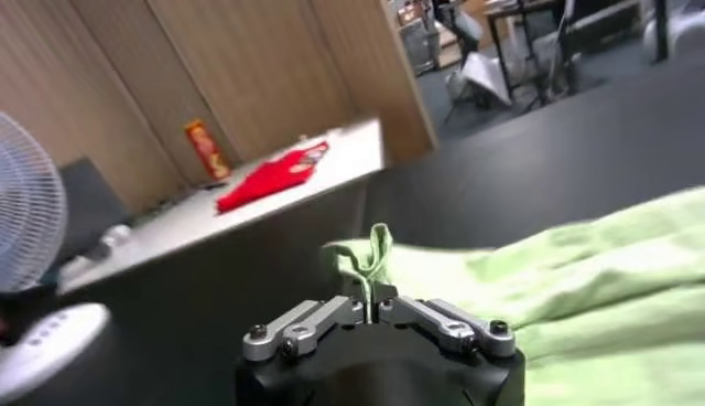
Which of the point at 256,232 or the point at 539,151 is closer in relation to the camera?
the point at 539,151

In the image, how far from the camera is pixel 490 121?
2.90 meters

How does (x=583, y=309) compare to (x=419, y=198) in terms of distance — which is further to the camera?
(x=419, y=198)

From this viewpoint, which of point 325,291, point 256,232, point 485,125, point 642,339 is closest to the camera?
point 642,339

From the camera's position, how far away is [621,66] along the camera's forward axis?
106.21 inches

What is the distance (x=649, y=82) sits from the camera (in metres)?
0.49

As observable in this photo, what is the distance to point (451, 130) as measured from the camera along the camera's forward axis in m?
3.13

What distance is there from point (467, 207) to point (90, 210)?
115.7 centimetres

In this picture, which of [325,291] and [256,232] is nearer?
[325,291]

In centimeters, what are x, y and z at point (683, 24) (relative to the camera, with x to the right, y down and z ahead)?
(202.8, -109.6, 220.8)

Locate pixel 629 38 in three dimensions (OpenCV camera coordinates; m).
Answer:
(2.461, -1.472, 3.187)

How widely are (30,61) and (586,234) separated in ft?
5.61

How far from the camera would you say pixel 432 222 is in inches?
16.81

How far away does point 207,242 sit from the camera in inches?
28.54

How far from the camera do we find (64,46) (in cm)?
139.2

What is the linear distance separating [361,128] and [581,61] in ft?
10.24

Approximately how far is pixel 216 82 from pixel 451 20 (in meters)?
2.75

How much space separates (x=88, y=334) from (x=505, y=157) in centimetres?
63.6

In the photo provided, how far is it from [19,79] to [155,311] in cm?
120.1

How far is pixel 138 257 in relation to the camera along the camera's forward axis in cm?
84.1

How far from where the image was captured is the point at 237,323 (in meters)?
0.42

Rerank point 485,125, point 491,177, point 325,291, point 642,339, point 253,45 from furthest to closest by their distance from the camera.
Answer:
1. point 485,125
2. point 253,45
3. point 491,177
4. point 325,291
5. point 642,339

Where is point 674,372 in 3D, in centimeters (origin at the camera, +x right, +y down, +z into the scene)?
(19.5, 10.2, 21.8)
